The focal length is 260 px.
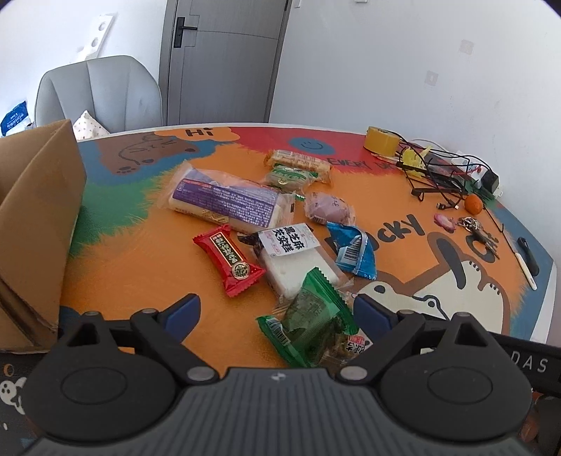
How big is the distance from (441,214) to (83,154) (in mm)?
595

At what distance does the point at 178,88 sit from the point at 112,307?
1.780m

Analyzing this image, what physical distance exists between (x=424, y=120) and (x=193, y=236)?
0.905m

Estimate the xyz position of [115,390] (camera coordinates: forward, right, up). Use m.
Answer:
(0.045, -0.039, -0.037)

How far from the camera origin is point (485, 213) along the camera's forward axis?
42.9 cm

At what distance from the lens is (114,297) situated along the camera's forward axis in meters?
0.165

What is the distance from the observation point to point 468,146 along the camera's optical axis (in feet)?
2.062

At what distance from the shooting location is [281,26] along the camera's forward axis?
1432 mm

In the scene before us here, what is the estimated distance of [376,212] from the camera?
0.328 meters

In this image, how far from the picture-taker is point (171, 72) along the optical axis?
4.545 feet

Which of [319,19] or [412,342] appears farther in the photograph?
[319,19]

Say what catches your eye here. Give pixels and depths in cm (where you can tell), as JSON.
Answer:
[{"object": "cartoon-cat table mat", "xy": [147, 266], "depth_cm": 19.4}, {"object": "long purple-labelled packet", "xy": [228, 200], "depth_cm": 23.4}, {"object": "white cake packet", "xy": [294, 256], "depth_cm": 20.0}, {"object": "blue packet", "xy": [352, 250], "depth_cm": 22.1}, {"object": "pen", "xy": [525, 267]}, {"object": "red packet", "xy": [229, 261], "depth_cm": 19.3}]

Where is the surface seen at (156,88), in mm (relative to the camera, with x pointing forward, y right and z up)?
(705, -401, 488)

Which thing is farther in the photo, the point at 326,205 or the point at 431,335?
the point at 326,205

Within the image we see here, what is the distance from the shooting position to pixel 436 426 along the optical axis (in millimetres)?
36

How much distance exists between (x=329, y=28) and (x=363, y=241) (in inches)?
56.23

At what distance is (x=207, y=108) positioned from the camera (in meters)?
1.674

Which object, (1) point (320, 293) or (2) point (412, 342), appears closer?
(2) point (412, 342)
